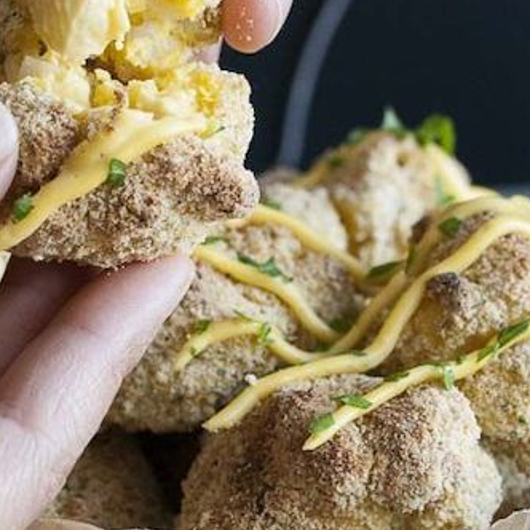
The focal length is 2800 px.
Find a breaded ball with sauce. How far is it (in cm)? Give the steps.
Pixel: (345, 474)
Edges: (184, 484), (495, 468)
Span in pixels = sqrt((495 - 184)^2 + (484 - 468)^2) = 311 px
True span: about 5.8 cm
Distance = focal length * true span / span in pixels = 2800 * 5.8 / 311 = 52.2 cm
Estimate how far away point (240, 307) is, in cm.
55.8
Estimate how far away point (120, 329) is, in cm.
50.0
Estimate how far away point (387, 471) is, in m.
0.515
